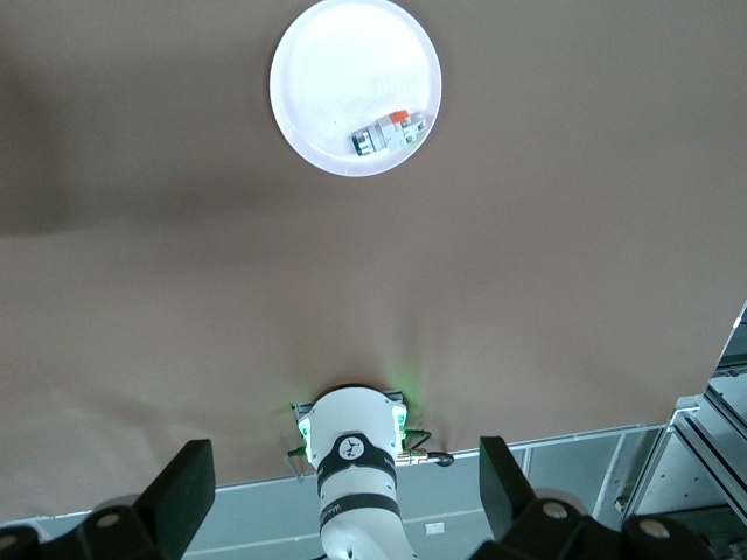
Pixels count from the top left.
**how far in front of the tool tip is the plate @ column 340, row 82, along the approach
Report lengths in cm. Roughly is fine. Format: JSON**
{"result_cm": 36}

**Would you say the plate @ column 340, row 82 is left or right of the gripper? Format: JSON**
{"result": "left"}

